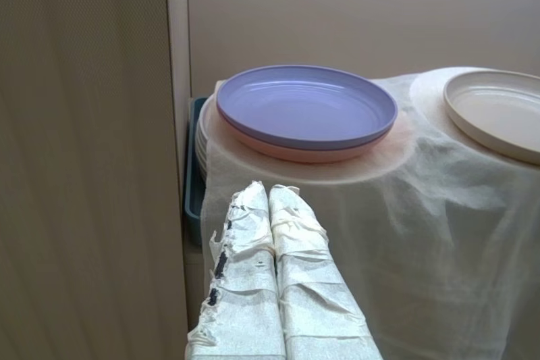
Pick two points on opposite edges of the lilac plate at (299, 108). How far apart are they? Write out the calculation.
Real size ≈ 19.9 cm
Endpoints: (216, 104), (397, 113)
Apparent size = √((397 - 216)² + (113 - 104)²) = 181 px
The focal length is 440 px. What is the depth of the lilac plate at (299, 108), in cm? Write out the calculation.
Depth = focal length · real size / apparent size = 440 · 19.9 / 181 = 48.4 cm
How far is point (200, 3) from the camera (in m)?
0.652
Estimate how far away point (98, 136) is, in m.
0.336
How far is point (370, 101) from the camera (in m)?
0.524
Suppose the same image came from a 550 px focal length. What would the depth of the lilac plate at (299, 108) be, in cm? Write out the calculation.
Depth = focal length · real size / apparent size = 550 · 19.9 / 181 = 60.5 cm
